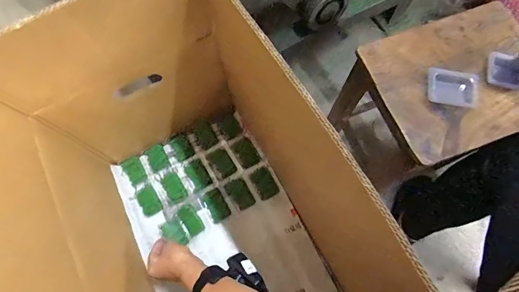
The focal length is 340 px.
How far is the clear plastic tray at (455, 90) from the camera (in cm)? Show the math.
Opposite edges: (427, 84), (477, 92)
Physical size ≈ 8.8 cm
Size in pixels = √((477 − 427)² + (92 − 84)²) = 51 px
Distance = focal length × physical size / size in pixels = 340 × 8.8 / 51 = 58.7 cm
